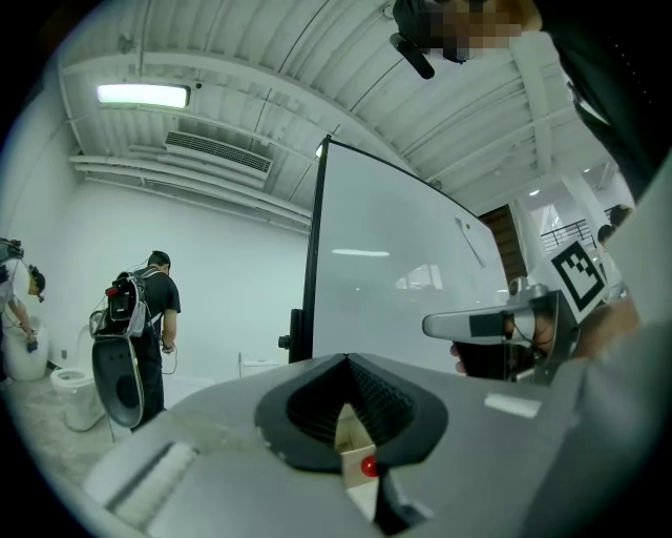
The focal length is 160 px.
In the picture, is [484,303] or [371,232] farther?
[484,303]

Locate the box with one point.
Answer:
(352, 436)

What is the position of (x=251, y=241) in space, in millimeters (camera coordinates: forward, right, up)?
(1892, -1121, 382)

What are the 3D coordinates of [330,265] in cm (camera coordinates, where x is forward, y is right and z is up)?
(32.1, -1.6, 1.1)

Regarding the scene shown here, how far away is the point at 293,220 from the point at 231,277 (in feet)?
3.783

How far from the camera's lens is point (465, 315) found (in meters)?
0.119

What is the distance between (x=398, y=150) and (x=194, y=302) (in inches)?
109.96

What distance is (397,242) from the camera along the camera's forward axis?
418 mm

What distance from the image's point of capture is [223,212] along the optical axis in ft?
5.858

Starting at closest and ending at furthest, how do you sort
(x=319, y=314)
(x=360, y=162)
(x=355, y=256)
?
(x=319, y=314), (x=355, y=256), (x=360, y=162)

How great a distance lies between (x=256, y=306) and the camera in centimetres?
173.1

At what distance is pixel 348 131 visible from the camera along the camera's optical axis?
1257mm

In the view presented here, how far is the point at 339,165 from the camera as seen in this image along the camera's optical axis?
1.425 feet

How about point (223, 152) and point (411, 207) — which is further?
point (223, 152)

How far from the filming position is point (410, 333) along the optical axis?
34.4 cm

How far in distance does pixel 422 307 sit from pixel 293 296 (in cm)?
180.1

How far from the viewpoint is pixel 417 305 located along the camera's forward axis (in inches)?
14.85

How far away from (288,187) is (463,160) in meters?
2.143
